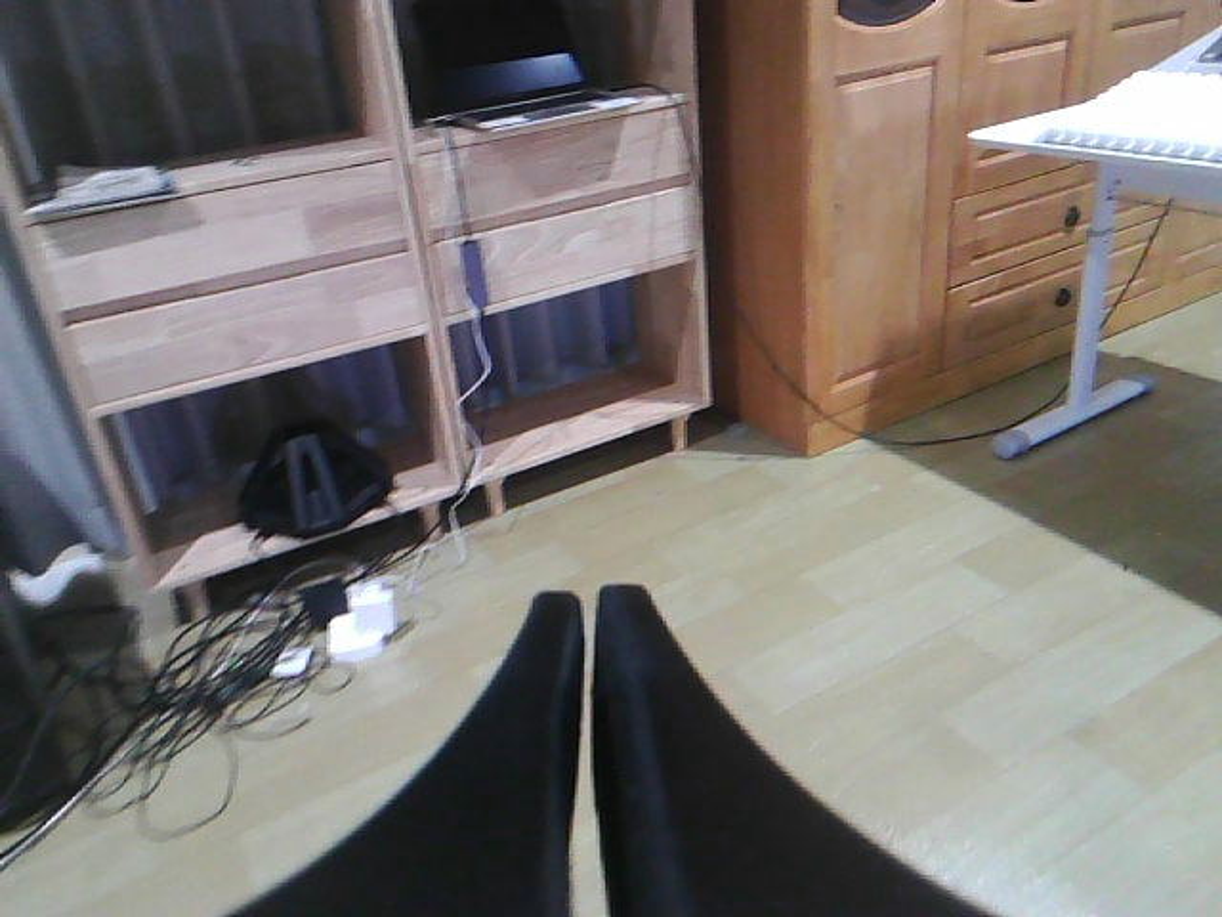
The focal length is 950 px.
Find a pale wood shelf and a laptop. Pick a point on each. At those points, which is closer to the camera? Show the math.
Pale wood shelf: at (231, 237), depth ≈ 151.3 cm
Laptop: at (506, 86), depth ≈ 181.3 cm
Compare the depths: 151.3 < 181.3
Closer: pale wood shelf
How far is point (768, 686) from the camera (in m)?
1.441
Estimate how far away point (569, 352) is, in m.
2.338
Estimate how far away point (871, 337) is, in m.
2.021
